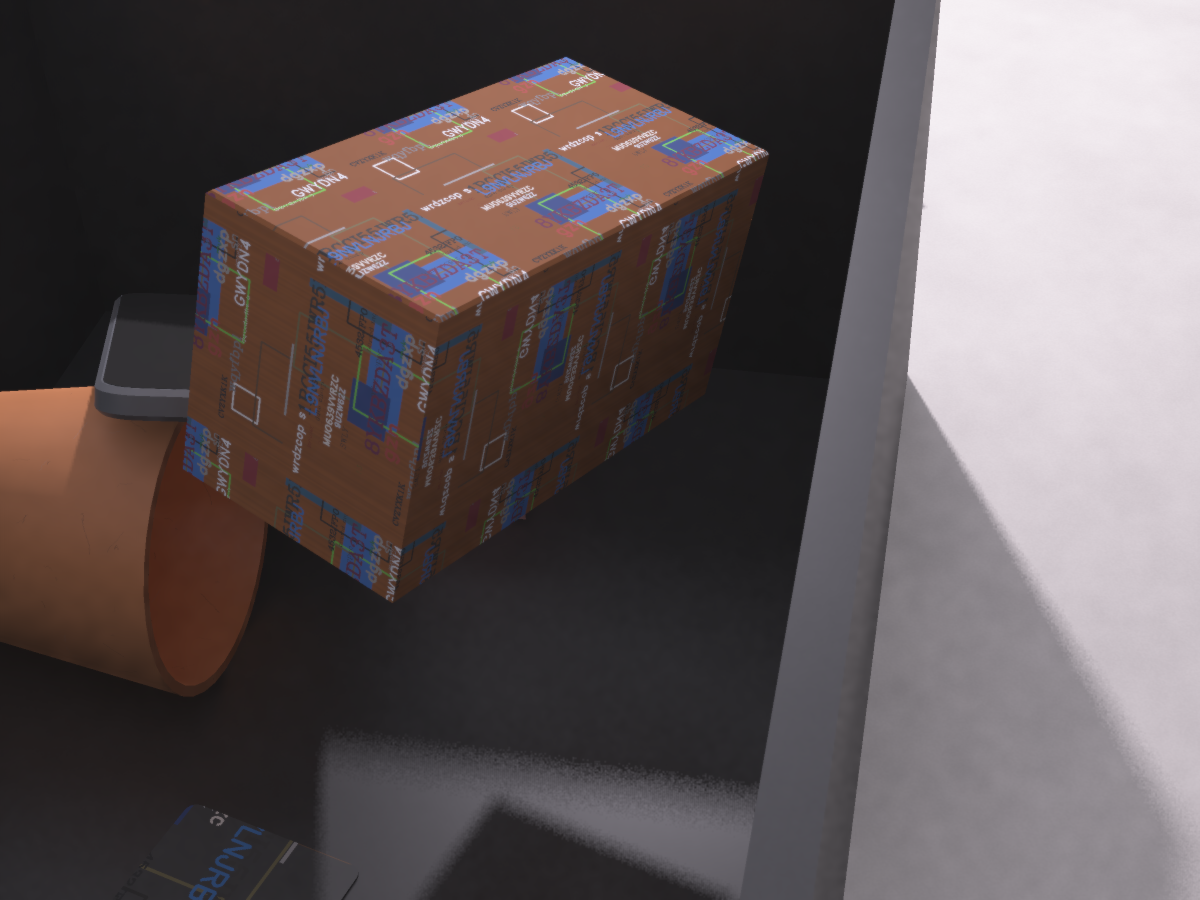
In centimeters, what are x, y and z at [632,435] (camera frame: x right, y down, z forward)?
(0.8, -0.4, 46.7)

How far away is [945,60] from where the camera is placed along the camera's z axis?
0.803 metres

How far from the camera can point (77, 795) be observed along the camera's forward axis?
50.4cm

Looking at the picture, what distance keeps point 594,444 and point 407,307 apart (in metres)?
0.097

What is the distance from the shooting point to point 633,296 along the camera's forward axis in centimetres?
42.8

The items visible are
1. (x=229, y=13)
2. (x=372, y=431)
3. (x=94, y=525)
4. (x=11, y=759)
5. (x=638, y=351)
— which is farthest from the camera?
(x=229, y=13)

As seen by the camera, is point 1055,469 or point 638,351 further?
point 1055,469

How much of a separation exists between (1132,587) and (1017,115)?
27.7cm

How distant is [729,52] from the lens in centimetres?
56.0

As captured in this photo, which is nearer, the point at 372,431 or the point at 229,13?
the point at 372,431

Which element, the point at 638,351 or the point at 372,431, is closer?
the point at 372,431

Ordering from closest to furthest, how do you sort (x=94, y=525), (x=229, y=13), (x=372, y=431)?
(x=372, y=431)
(x=94, y=525)
(x=229, y=13)

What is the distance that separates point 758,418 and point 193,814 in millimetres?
228

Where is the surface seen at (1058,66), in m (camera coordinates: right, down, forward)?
(0.196, -0.164, 0.795)

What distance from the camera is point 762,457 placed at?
60.1 cm

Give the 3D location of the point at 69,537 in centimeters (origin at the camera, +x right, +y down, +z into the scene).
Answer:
(-13.7, 2.3, 48.0)

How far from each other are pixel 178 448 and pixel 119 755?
92 millimetres

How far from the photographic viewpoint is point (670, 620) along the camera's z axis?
1.793 ft

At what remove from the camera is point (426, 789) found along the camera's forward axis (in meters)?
0.501

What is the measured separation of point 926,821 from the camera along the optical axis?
491 mm

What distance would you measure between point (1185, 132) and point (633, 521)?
0.321 m

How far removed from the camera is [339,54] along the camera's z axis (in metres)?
0.587

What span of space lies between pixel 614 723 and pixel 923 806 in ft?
0.286
